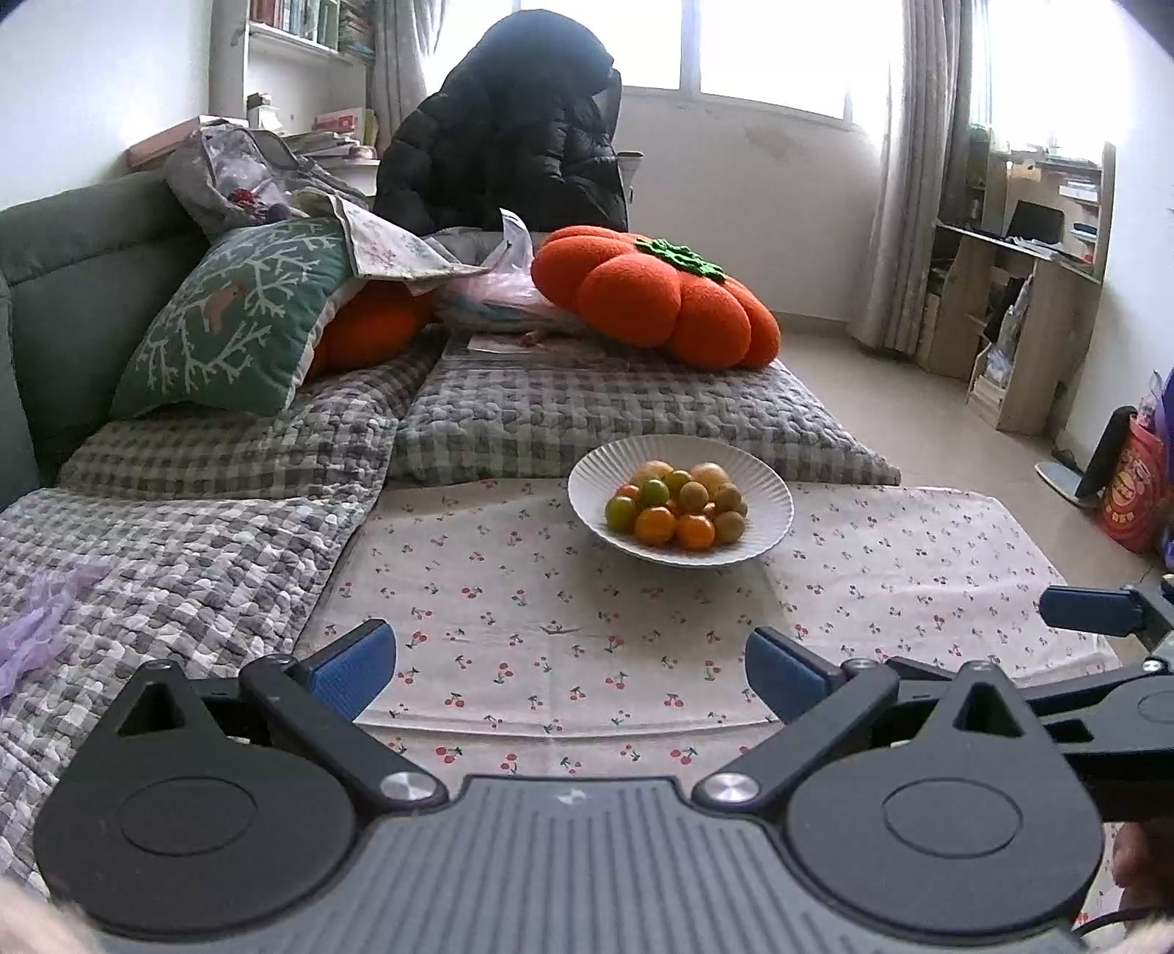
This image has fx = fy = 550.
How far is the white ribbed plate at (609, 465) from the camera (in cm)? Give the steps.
Actual span ~ 21.0 cm
Edge pixels: (569, 494), (793, 507)
Apparent span = sqrt((793 - 569)**2 + (507 - 494)**2) = 224 px
Distance from the camera = focal length * actual span / apparent span = 550 * 21.0 / 224 = 51.6 cm
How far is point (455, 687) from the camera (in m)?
0.37
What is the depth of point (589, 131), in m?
1.21
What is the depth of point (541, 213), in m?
1.11
